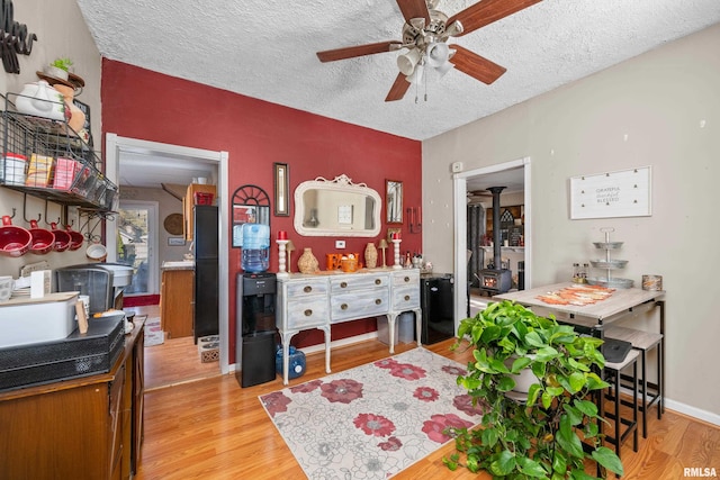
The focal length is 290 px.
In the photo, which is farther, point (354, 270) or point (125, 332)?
point (354, 270)

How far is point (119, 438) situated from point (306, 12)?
7.85 ft

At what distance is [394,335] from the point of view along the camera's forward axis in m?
3.42

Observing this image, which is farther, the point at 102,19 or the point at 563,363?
the point at 102,19

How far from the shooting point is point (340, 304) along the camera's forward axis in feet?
9.45

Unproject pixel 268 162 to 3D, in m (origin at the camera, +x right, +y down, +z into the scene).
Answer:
(-0.94, -0.79, 2.99)

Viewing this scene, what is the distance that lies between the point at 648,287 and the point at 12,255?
11.7 ft

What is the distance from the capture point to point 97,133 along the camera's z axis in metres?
2.15

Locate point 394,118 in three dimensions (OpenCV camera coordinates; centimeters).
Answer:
(40, -141, 341)

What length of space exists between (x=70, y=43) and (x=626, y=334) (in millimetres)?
3907

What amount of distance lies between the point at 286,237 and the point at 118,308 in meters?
1.41

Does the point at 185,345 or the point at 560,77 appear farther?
the point at 185,345

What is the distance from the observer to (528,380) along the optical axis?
1.34 metres

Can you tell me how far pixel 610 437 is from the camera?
162 cm

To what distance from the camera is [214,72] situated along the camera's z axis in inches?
96.6

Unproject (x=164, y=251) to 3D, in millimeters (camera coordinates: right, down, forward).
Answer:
(-4128, 238, 6195)

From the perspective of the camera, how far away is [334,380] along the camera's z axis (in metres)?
2.61

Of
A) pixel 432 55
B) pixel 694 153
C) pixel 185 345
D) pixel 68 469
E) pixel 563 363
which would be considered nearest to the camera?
pixel 68 469

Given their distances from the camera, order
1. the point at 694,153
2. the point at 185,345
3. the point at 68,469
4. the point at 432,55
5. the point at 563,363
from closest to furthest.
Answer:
1. the point at 68,469
2. the point at 563,363
3. the point at 432,55
4. the point at 694,153
5. the point at 185,345

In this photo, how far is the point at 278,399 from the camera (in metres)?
2.30

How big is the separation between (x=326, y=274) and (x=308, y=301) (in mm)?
355

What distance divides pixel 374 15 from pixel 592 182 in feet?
7.30

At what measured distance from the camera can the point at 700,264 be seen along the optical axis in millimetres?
2033
